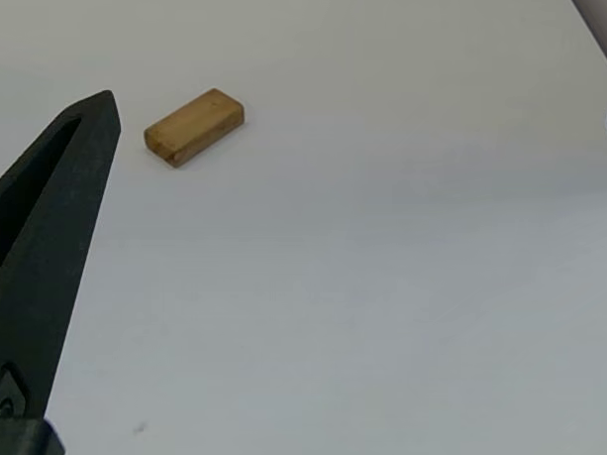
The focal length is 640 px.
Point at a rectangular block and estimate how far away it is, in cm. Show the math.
Pixel: (195, 125)
Edges: (154, 153), (238, 101)
Size in the image = √((238 - 154)² + (153 - 101)²) = 99 px
True size ≈ 6.3 cm
Depth = focal length · true size / size in the image = 640 · 6.3 / 99 = 40.7 cm
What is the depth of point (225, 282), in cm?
32.1
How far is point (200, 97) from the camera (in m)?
0.415
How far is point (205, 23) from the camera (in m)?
0.517
